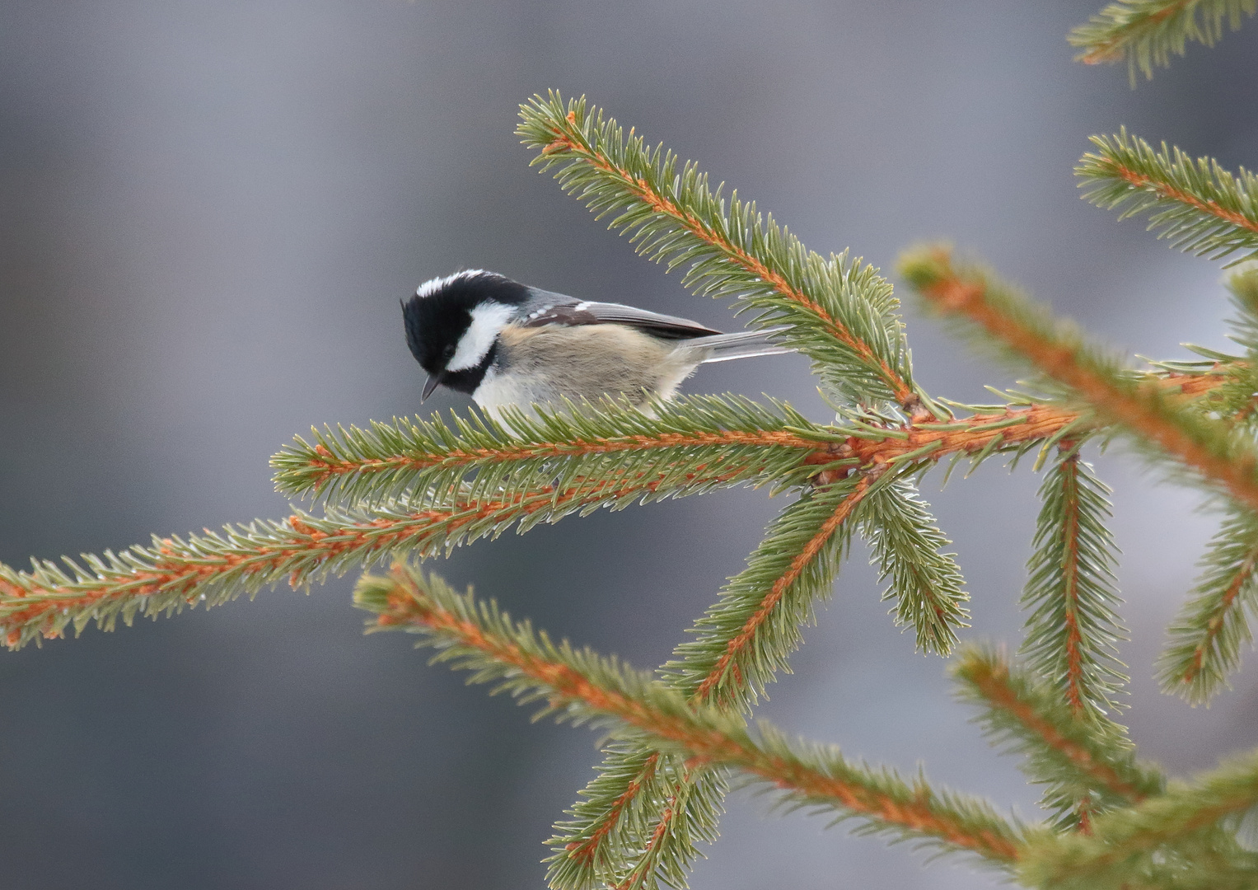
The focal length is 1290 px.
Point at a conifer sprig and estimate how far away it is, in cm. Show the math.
Position in the image: (677, 718)
Opposite edges: (355, 592), (1014, 854)
Size in the image = √((1014 - 355)² + (854 - 592)²) = 709 px
Physical size ≈ 16.6 cm
Depth = focal length × physical size / size in the image = 1290 × 16.6 / 709 = 30.2 cm
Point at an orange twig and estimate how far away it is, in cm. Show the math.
Position in the image: (689, 728)
Opposite edges: (393, 607), (1012, 859)
Size in the image = √((1012 - 393)² + (859 - 607)²) = 668 px
Physical size ≈ 15.6 cm
Depth = focal length × physical size / size in the image = 1290 × 15.6 / 668 = 30.1 cm
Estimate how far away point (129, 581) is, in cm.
36.4
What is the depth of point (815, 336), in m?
0.388
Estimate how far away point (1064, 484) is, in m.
0.378
